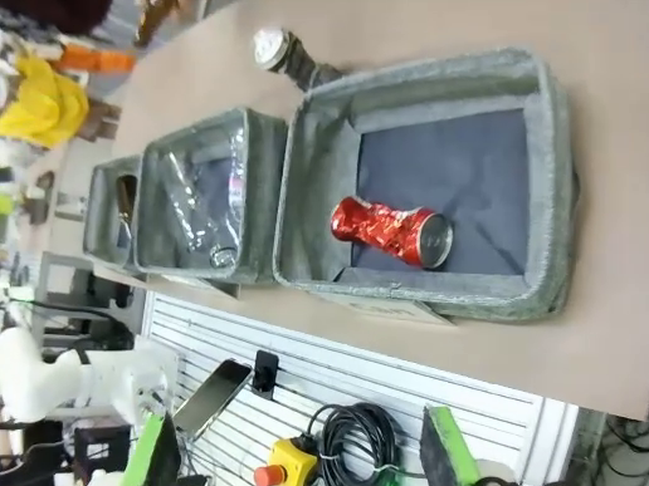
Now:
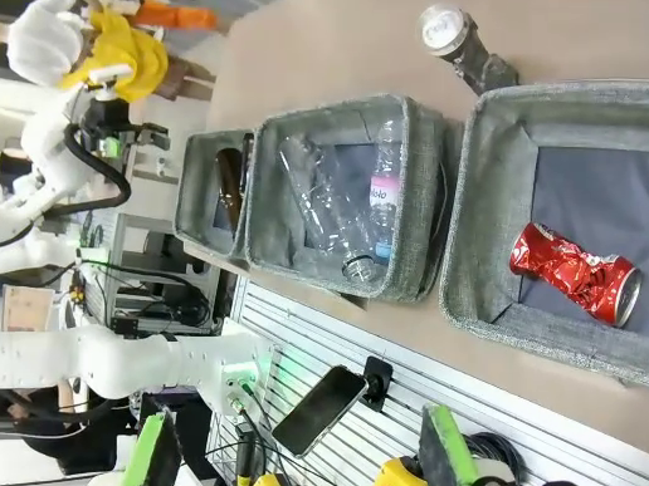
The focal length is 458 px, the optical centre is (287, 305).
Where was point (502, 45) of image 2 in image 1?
[338, 56]
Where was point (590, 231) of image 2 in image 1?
[406, 194]
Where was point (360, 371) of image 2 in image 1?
[249, 363]
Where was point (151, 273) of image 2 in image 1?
[76, 309]
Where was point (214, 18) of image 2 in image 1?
[132, 61]
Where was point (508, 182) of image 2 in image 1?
[337, 167]
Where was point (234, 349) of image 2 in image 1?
[142, 361]
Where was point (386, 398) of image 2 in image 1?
[275, 386]
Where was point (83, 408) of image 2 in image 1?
[19, 450]
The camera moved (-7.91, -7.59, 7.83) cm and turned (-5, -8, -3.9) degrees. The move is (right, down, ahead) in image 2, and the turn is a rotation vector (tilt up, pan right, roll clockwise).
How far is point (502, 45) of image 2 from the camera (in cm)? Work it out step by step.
In image 1: (338, 56)
Lens distortion: too large to triangulate
Depth ~ 42.3 cm
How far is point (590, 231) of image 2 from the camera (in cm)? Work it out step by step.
In image 1: (406, 194)
Lens distortion: too large to triangulate
Depth ~ 34.8 cm
